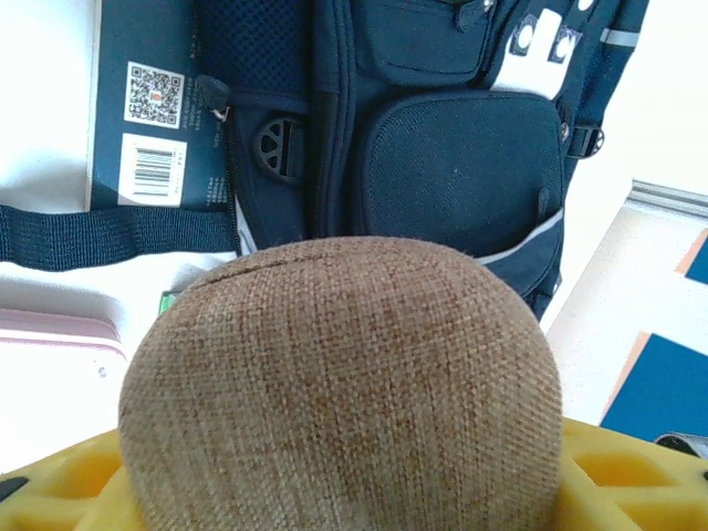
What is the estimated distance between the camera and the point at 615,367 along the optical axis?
714 millimetres

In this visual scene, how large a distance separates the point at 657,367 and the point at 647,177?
0.333 metres

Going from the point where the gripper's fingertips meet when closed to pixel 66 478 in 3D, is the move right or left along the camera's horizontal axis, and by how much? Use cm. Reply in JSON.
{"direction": "left", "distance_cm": 4.5}

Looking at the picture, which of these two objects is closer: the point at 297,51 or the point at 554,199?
the point at 297,51

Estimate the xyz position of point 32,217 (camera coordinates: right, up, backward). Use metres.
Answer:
(-0.130, 0.019, -0.174)

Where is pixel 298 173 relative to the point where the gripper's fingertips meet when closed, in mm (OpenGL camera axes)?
(-30, 81, -125)

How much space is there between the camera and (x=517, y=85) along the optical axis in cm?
31.5

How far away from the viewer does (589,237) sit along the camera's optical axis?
706 millimetres

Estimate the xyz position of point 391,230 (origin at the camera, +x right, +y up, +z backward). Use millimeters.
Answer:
(20, 19, -242)

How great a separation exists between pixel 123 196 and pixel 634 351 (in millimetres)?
783

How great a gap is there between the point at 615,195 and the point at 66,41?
30.69 inches

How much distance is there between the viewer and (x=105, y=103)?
0.184 m

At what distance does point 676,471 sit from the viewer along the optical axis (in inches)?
2.48

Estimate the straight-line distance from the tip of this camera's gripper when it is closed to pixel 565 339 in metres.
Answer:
0.773

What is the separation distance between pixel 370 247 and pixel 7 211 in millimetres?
177

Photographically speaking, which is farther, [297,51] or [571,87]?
[571,87]

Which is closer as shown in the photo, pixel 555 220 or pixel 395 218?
pixel 395 218

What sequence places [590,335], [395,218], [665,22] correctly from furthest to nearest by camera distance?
[590,335], [665,22], [395,218]

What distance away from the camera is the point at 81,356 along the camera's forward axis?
0.649 ft

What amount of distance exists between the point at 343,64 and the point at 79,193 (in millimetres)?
132

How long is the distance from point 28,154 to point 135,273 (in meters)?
0.074

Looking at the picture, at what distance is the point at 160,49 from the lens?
189 millimetres

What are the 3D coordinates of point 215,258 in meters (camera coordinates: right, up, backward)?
(-0.082, 0.004, -0.256)

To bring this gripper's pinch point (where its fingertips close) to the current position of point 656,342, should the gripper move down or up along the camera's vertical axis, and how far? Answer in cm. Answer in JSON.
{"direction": "down", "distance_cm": 9.1}

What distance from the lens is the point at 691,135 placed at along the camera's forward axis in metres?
0.635

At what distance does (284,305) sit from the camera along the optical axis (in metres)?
0.057

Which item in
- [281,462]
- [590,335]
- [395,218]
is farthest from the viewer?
[590,335]
